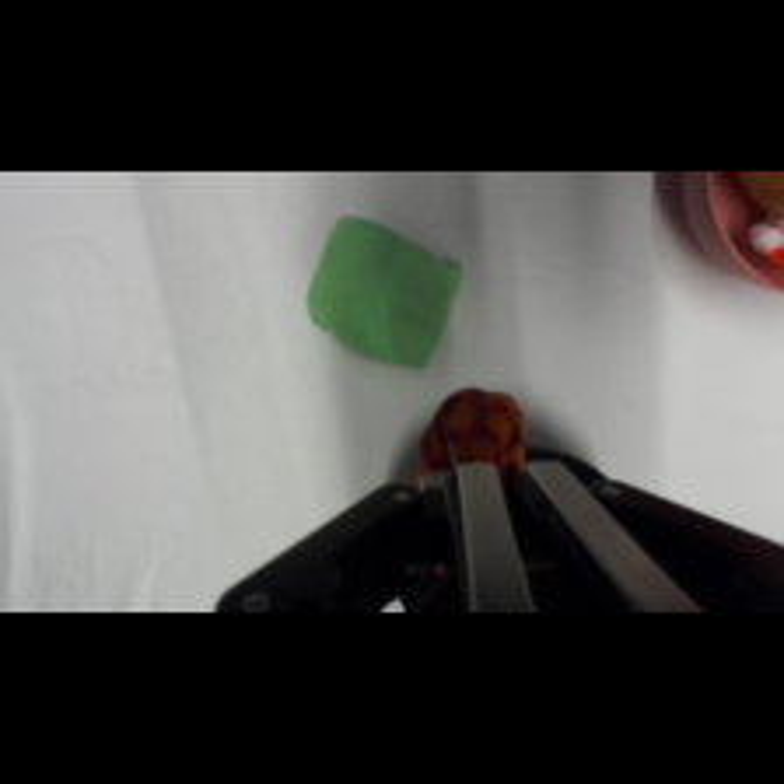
Does the green block at (x=379, y=292) have a width larger than 0.06 meters?
A: No
B: Yes
B

If I'm looking through this camera, how far away is the red bowl at (x=712, y=190)?
A: 0.102 meters
B: 0.378 meters
C: 0.158 meters
D: 0.244 meters
D

Looking at this photo, what's the depth of the green block at (x=379, y=292)?
A: 0.289 meters
B: 0.479 meters
A

